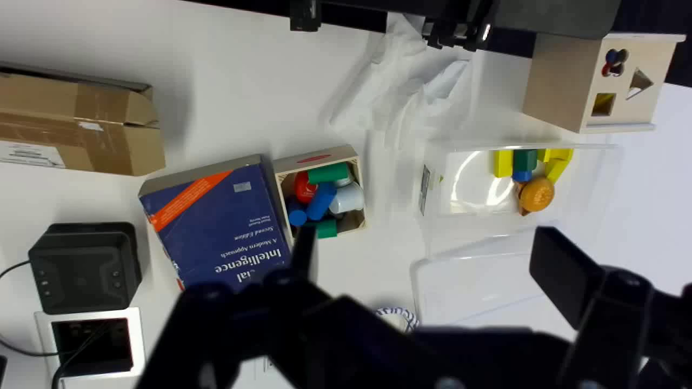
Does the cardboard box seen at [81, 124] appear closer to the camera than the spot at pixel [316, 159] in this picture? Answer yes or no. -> Yes.
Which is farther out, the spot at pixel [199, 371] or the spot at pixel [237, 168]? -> The spot at pixel [237, 168].
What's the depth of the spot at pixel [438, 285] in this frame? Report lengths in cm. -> 83.8cm.
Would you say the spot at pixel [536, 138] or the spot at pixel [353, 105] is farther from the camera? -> The spot at pixel [536, 138].
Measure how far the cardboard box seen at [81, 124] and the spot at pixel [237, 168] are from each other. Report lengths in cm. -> 21.0cm.
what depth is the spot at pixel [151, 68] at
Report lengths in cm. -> 56.5cm.
